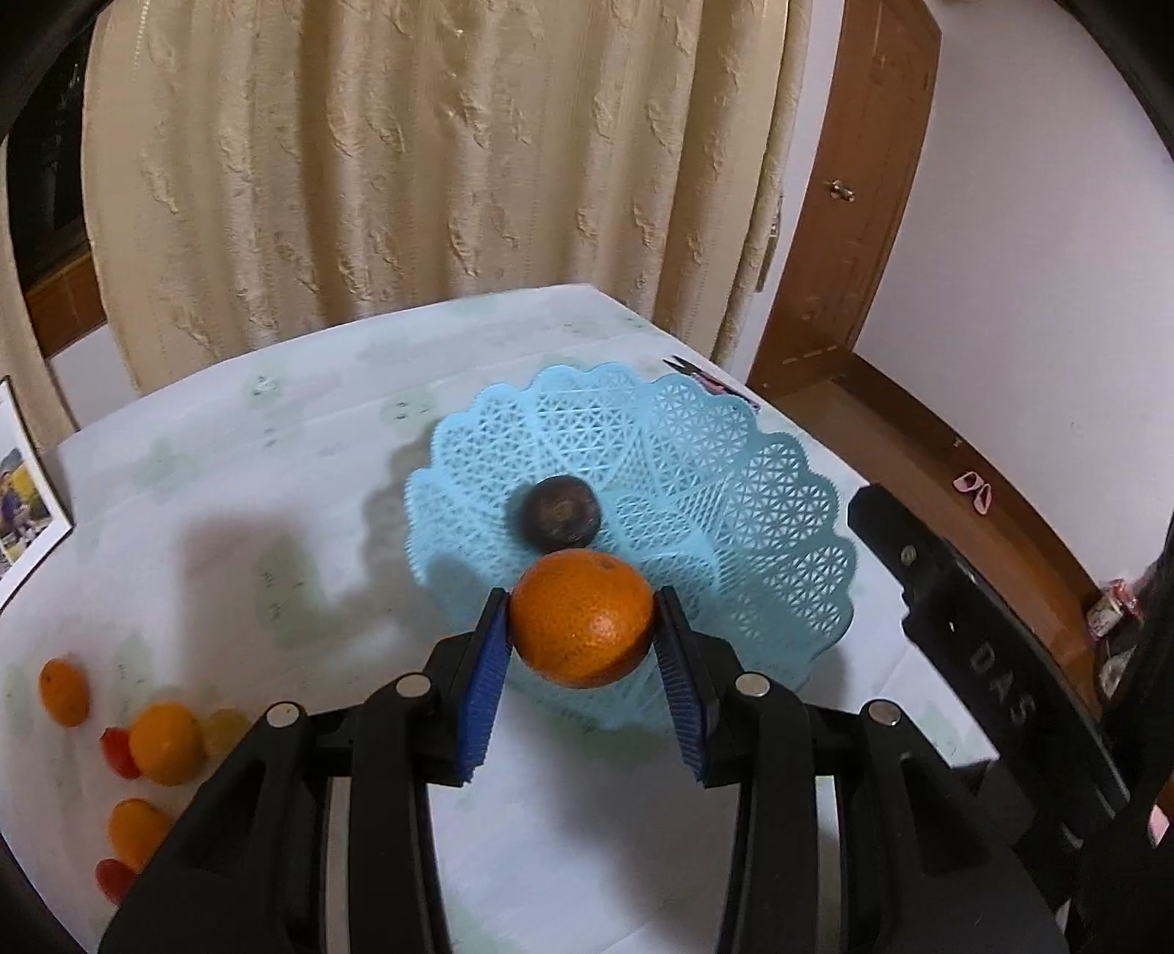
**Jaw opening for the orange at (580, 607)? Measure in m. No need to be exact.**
0.03 m

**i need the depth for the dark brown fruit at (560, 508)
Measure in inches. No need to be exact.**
9 in

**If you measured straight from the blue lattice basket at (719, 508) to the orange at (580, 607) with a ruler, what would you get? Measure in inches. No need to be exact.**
7 in

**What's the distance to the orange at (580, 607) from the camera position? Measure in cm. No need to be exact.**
10 cm

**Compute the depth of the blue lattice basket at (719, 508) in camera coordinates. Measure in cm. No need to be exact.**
26 cm

